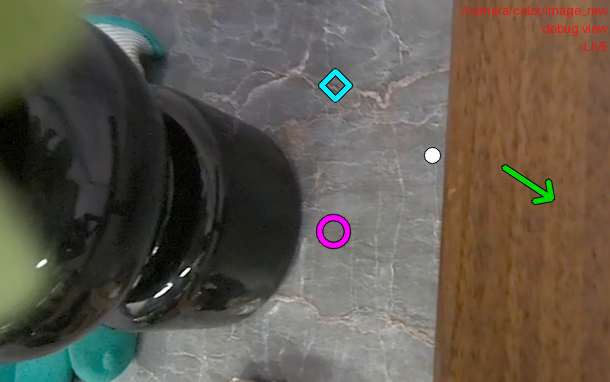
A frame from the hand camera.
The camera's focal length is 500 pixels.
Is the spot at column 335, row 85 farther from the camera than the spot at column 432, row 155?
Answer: Yes.
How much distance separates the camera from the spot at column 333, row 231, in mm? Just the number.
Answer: 226
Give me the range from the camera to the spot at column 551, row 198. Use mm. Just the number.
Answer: 94
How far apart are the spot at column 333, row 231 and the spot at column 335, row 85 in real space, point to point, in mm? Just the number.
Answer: 62
